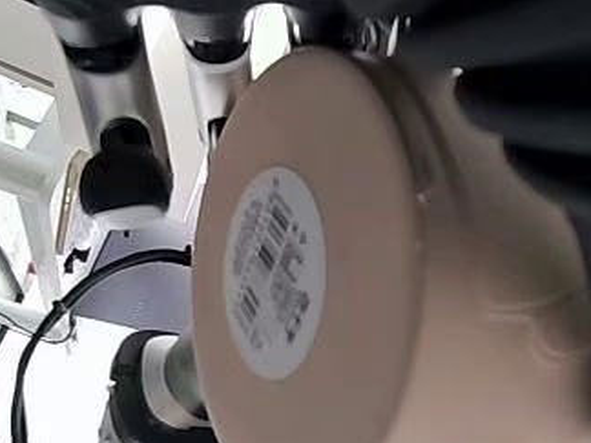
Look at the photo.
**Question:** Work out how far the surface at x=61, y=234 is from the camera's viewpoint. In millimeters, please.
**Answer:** 742 millimeters.

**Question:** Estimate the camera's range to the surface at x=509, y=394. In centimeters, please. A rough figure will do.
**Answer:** 8 centimeters.

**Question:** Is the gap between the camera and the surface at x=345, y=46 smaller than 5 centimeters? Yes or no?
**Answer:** No.

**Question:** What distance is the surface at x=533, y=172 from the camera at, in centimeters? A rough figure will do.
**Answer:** 7 centimeters.

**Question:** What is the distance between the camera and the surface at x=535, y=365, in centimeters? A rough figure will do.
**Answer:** 8 centimeters.

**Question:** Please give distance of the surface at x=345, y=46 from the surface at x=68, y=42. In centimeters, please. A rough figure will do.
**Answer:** 5 centimeters.

